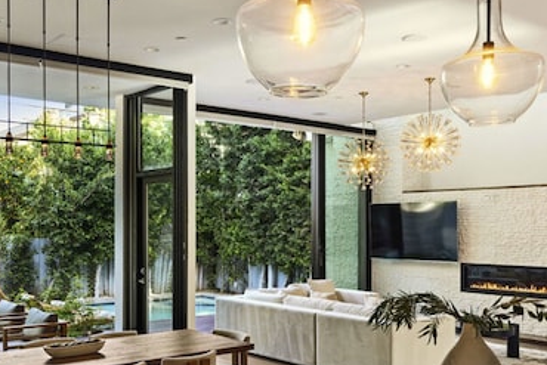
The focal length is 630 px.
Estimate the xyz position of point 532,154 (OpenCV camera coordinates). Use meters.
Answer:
(3.44, -0.36, 8.75)

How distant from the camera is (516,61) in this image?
205 cm

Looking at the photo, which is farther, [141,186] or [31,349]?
[141,186]

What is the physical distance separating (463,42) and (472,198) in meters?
4.03

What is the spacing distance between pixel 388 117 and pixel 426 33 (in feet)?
15.0

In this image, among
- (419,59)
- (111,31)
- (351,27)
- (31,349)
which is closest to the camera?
(351,27)

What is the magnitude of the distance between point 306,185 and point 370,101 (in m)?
4.72

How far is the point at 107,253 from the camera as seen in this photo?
1100 centimetres

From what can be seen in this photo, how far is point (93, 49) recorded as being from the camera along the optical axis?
18.9 feet

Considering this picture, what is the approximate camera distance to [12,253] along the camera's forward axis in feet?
31.3

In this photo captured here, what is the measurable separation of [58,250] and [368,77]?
245 inches

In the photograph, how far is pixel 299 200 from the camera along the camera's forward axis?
42.6 ft

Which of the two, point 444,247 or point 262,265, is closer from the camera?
point 444,247

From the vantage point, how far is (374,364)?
599 centimetres

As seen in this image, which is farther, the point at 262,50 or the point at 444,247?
the point at 444,247

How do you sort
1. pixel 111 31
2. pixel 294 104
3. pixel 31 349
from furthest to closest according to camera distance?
pixel 294 104
pixel 111 31
pixel 31 349

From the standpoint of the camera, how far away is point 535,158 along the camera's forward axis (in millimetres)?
8731

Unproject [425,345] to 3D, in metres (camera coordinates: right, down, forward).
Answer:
(1.44, 1.56, 6.09)

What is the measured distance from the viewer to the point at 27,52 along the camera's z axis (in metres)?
5.58

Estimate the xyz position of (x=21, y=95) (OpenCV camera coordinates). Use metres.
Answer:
(-2.99, -1.04, 7.30)

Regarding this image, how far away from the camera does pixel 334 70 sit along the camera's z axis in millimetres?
1699

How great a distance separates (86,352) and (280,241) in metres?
9.12

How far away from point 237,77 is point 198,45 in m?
1.28
